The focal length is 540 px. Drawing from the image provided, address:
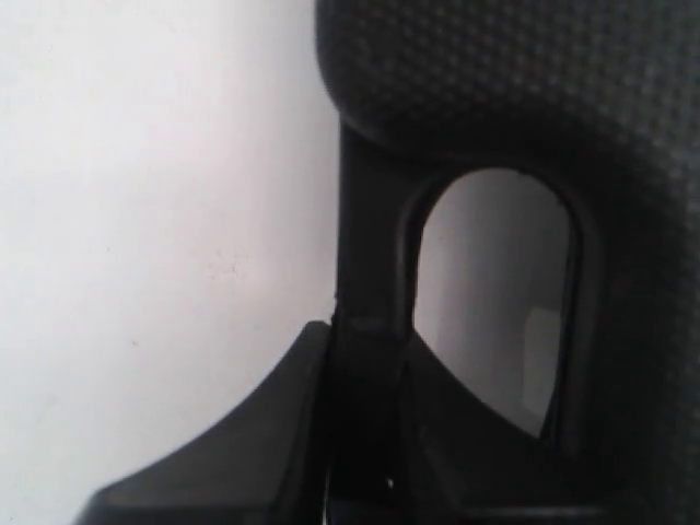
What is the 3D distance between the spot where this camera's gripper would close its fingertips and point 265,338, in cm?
5.3

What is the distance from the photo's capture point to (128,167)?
0.17 meters

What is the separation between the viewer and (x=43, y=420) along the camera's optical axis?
210 mm

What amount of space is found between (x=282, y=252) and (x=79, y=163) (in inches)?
3.15

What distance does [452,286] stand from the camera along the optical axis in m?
0.14

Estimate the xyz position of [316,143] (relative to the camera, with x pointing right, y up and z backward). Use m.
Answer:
(-0.009, 0.027, -0.148)

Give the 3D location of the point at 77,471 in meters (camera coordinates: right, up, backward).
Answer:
(-0.104, -0.088, -0.208)

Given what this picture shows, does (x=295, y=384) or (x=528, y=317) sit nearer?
(x=295, y=384)

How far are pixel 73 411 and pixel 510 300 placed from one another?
6.51 inches

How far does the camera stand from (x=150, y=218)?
0.571ft

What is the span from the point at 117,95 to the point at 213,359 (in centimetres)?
8.9

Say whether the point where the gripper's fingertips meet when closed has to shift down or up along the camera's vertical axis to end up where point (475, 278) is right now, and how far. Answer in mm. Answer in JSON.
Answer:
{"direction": "up", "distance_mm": 24}

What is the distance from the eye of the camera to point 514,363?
139mm

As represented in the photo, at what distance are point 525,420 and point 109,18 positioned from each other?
16.7cm

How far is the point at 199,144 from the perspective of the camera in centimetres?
16.2

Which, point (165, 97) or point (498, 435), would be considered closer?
point (498, 435)

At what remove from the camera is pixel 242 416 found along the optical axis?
7.8 cm

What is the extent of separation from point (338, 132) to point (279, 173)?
0.02 meters

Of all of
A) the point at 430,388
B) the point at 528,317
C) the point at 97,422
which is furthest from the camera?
the point at 97,422

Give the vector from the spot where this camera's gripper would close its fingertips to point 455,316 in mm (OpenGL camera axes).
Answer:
(26, 14, -22)

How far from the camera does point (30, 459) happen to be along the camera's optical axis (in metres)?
0.22

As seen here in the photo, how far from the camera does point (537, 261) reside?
0.433ft

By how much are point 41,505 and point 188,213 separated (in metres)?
0.15

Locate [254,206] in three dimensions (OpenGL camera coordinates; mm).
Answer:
(-28, 10, -159)

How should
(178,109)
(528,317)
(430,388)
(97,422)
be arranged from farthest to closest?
(97,422) > (178,109) > (528,317) > (430,388)

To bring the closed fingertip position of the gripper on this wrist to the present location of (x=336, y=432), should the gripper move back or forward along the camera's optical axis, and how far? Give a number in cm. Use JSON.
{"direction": "back", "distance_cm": 2.2}

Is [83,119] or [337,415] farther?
[83,119]
